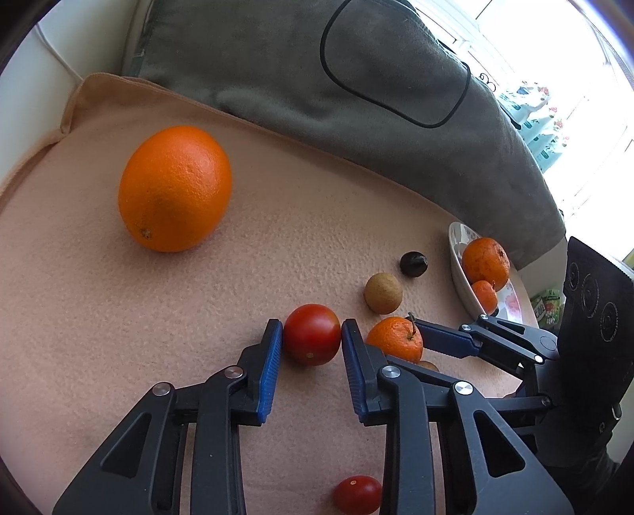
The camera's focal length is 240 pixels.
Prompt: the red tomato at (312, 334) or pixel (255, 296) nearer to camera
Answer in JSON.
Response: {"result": "red tomato at (312, 334)"}

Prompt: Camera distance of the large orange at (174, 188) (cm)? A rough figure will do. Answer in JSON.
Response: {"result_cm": 9}

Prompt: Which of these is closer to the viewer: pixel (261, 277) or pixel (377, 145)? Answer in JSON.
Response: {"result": "pixel (261, 277)"}

